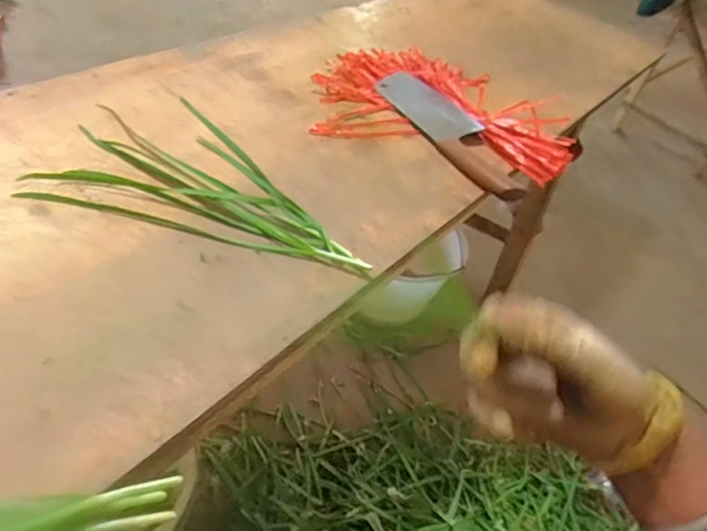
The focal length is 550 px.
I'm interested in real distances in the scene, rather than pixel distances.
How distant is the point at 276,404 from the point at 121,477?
78.0cm

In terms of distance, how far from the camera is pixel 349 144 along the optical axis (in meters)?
0.651

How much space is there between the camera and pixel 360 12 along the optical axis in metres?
1.009

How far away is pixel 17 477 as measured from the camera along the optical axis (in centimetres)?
31.1

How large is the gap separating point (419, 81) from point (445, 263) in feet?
1.646

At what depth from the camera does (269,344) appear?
415 millimetres

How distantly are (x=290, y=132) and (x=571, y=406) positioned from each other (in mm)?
450

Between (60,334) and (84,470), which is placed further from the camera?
(60,334)

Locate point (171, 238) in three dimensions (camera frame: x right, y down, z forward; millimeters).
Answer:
(-159, -24, 479)

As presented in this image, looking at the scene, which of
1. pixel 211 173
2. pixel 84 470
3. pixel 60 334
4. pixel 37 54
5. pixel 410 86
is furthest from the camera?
pixel 37 54

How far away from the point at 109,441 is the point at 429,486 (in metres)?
0.739

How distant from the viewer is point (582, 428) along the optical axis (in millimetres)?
318

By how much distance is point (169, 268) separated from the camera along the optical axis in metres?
0.455

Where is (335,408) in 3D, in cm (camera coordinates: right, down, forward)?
(-3.7, 28.9, 111.3)

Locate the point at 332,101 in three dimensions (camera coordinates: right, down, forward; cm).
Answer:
(-2.7, -21.5, 72.1)

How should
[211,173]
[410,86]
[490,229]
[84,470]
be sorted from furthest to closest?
[490,229]
[410,86]
[211,173]
[84,470]

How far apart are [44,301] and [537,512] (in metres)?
0.876

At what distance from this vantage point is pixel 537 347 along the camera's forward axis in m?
0.298

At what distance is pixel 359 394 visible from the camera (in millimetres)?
1148

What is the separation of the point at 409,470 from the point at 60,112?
779mm

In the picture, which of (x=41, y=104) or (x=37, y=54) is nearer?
(x=41, y=104)

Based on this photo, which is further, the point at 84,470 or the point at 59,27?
the point at 59,27

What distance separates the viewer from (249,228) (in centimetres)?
50.7
